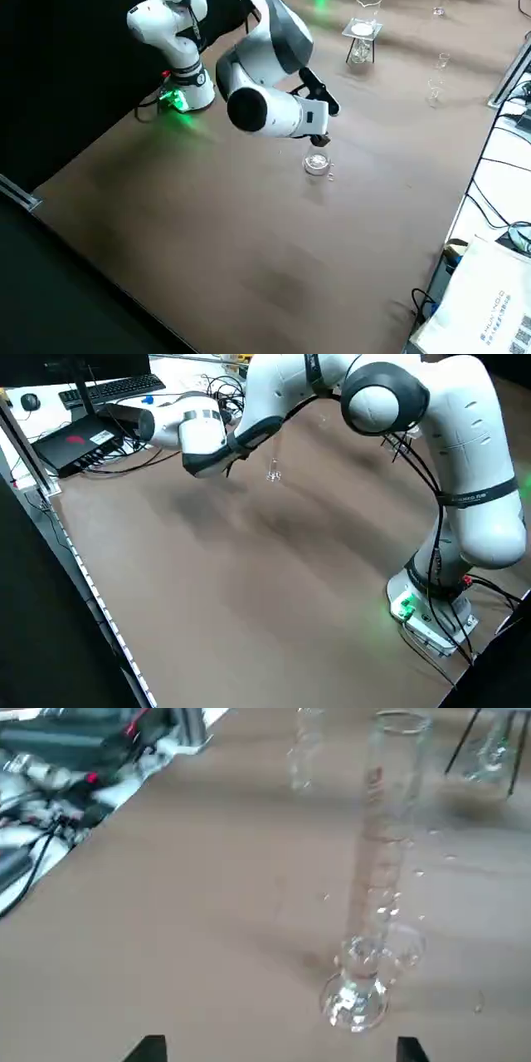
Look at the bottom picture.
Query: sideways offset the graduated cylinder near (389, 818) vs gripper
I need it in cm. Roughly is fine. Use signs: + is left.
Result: -5
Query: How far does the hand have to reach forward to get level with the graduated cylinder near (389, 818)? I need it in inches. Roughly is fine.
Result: 3
